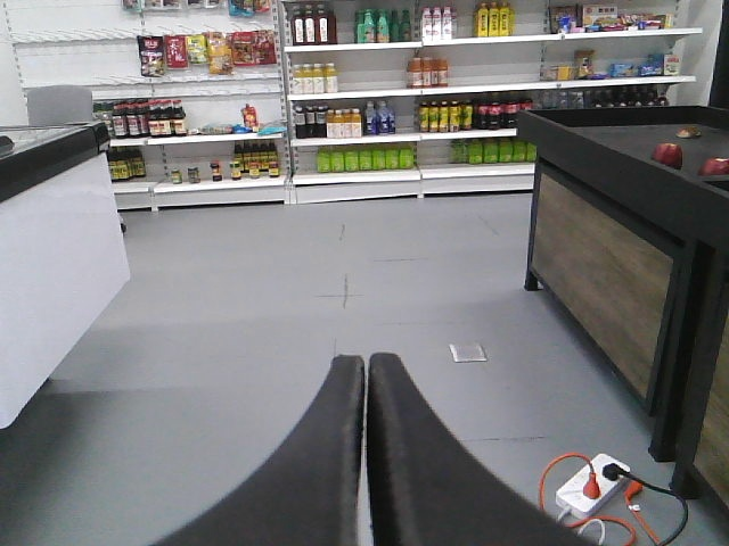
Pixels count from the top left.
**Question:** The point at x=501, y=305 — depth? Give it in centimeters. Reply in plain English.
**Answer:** Seen from the camera, the point at x=501, y=305 lies at a depth of 232.4 cm.

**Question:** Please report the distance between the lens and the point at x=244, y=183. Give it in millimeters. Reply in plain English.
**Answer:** The point at x=244, y=183 appears at a camera distance of 3922 mm.

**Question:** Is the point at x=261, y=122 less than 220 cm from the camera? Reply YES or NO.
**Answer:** NO.

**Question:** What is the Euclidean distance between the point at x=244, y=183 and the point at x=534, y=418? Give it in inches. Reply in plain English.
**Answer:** The point at x=244, y=183 and the point at x=534, y=418 are 110.7 in apart.

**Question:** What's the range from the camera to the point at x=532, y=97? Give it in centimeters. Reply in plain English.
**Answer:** Looking through the camera, the point at x=532, y=97 is about 400.9 cm away.

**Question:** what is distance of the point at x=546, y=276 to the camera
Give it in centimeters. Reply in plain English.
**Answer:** Seen from the camera, the point at x=546, y=276 lies at a depth of 222.4 cm.

